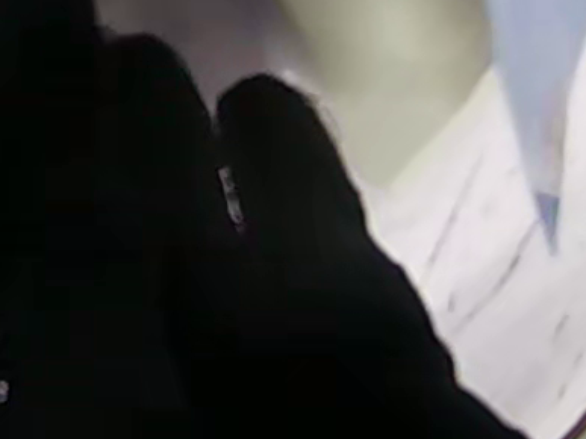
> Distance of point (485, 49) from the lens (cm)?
18.7 cm
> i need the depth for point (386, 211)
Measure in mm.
198 mm
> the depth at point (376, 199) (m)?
0.193 m
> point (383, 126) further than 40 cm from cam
no
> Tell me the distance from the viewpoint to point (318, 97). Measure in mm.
163 mm
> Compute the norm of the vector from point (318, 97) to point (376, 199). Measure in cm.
3.8 cm
